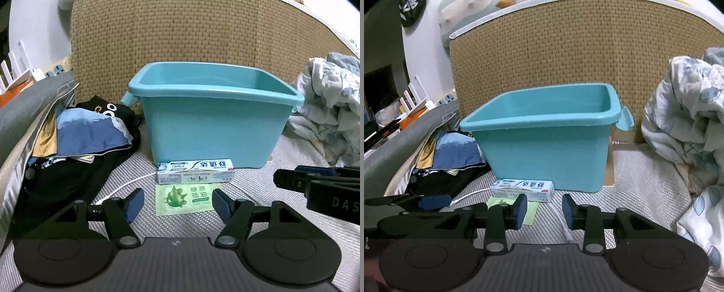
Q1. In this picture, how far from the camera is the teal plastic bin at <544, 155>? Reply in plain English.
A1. Estimated at 25.7 cm.

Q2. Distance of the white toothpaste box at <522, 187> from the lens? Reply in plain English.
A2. Somewhere near 29.3 cm.

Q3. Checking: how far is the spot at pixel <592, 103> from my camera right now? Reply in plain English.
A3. The depth is 33.0 cm.

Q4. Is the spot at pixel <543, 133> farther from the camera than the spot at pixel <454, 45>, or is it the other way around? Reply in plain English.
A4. The spot at pixel <454, 45> lies farther out.

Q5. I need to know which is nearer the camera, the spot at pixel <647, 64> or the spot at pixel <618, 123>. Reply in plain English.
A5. It looks like the spot at pixel <618, 123> is nearer.

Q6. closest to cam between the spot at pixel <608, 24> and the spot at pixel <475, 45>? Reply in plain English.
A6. The spot at pixel <608, 24>, it seems.

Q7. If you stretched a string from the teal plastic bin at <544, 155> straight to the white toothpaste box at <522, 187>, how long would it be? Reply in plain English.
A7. Around 7.6 cm.

